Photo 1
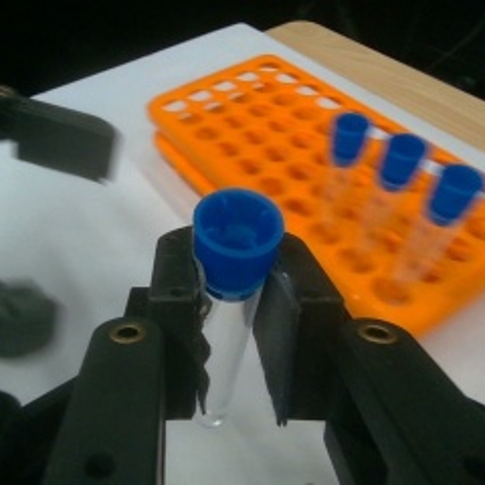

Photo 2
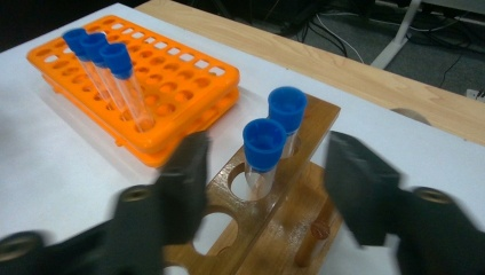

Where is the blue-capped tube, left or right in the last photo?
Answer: left
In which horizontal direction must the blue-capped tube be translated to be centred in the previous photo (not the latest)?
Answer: left
